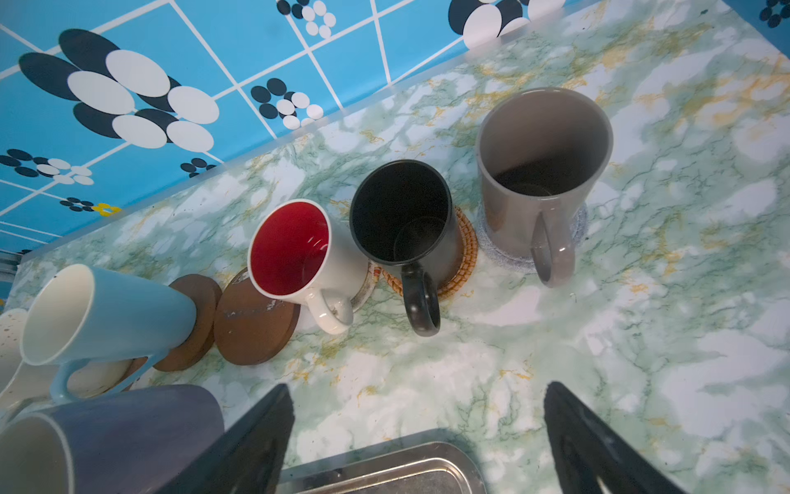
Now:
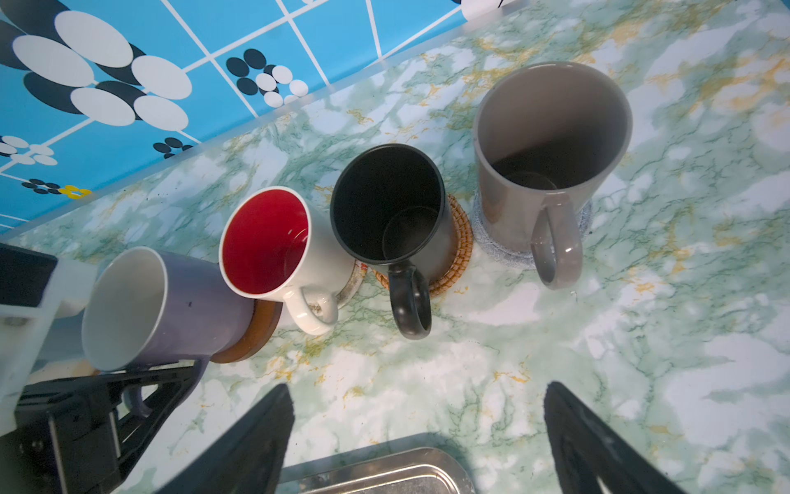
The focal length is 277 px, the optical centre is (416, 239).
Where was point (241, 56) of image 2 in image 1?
[264, 84]
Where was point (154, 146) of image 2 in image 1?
[181, 166]
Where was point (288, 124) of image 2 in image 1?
[305, 144]
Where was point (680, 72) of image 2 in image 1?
[665, 92]
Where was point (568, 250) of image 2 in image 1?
[562, 249]
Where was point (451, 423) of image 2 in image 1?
[460, 419]
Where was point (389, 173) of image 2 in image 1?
[401, 185]
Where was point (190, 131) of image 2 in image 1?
[214, 152]
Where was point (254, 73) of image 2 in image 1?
[275, 99]
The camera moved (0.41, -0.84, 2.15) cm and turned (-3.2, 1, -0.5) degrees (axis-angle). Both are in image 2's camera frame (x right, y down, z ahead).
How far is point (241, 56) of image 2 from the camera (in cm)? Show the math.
In image 1: (264, 84)
Lens distortion: small, but non-square pixels can throw off triangulation
Depth by eye ~ 34.4 cm
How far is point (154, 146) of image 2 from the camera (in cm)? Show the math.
In image 1: (181, 166)
Lens distortion: small
Without the rotation = (181, 166) rotated by (3.2, -1, 0.5) degrees = (169, 146)
Shift in x = 169 - 154 = 15 px
Pixels from centre = 169 - 416 = -247 px
Depth = (focal length * move right - pixels from centre * move ahead) / shift = (277 * 0.41 - (-247) * 2.15) / 15 = (113.57 - (-531.05)) / 15 = 644.62 / 15 = 43.0 cm
